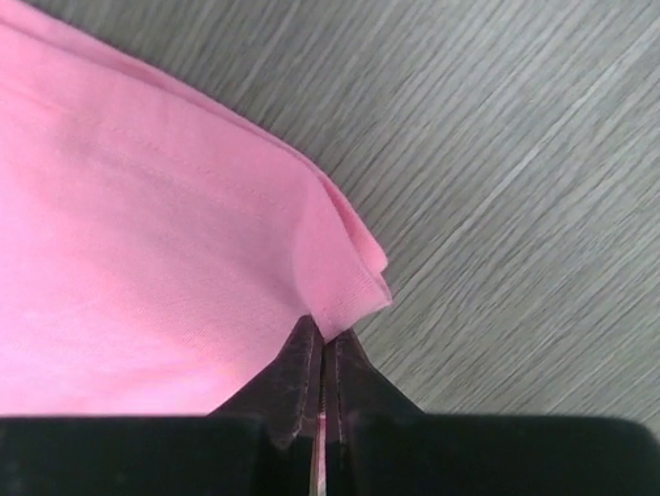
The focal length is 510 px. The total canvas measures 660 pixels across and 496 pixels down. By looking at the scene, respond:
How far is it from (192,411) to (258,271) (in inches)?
2.34

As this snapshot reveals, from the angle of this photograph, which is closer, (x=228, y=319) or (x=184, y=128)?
(x=184, y=128)

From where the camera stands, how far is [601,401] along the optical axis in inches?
6.58

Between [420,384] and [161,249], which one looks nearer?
[161,249]

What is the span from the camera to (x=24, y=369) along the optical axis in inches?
6.45

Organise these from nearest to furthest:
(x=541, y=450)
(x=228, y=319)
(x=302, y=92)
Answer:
(x=541, y=450)
(x=302, y=92)
(x=228, y=319)

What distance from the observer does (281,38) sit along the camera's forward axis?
0.12m

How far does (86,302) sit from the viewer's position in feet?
0.50

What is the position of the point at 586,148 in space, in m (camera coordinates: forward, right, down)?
(0.133, 0.067, -0.026)

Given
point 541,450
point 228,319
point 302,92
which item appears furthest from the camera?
point 228,319

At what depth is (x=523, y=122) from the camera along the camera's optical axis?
0.429ft

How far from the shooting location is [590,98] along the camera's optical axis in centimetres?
12.8

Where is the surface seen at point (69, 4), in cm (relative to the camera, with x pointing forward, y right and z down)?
(12.2, -6.1, -5.7)

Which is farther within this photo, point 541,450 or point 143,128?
point 143,128

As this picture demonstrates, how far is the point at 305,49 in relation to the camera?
0.410ft

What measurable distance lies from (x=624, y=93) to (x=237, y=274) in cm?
11.2

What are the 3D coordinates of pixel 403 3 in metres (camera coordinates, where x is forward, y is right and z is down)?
(0.120, 0.017, -0.057)

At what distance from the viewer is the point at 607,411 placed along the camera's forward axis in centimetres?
16.9

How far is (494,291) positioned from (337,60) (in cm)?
7.9

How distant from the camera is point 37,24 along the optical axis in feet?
0.40

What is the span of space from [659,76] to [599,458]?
0.13 metres

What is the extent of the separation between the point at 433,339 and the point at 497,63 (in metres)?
0.08
